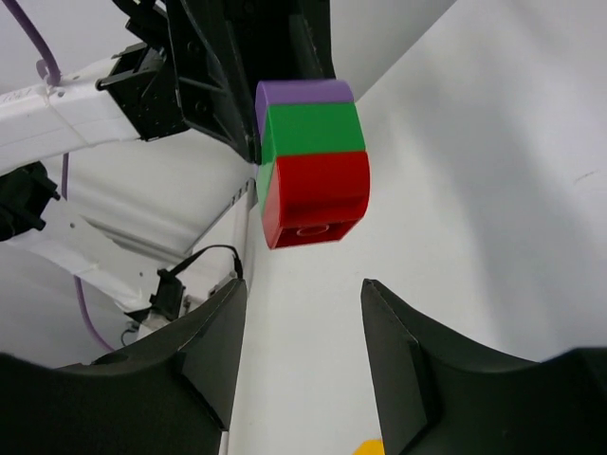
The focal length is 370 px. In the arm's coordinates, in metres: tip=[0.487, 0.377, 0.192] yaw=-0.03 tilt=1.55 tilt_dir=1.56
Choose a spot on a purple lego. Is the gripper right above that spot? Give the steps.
Purple lego: pixel (306, 90)
Where the gripper would land: (531, 383)
Gap right in the image ≈ 0.046 m (as if seen from straight overhead; perspective puts the point's pixel left of the landing spot)
Gap up in the image ≈ 0.045 m
Image right, in the arm's axes = (cos(yaw), sin(yaw)) = (cos(-0.03), sin(-0.03)) = (1.000, -0.030)
Image up, in the arm's axes = (-sin(yaw), cos(yaw)) = (0.030, 1.000)
Move = gap right * image right + gap up * image up = 0.046 * (1.000, -0.030) + 0.045 * (0.030, 1.000) = (0.047, 0.044) m
Goal = tip + move = (0.487, 0.377) + (0.047, 0.044) = (0.534, 0.421) m
Length of the move = sqrt(0.047^2 + 0.044^2) = 0.064 m
Lined up (within 0.02 m)? 0.064 >= 0.02, so no
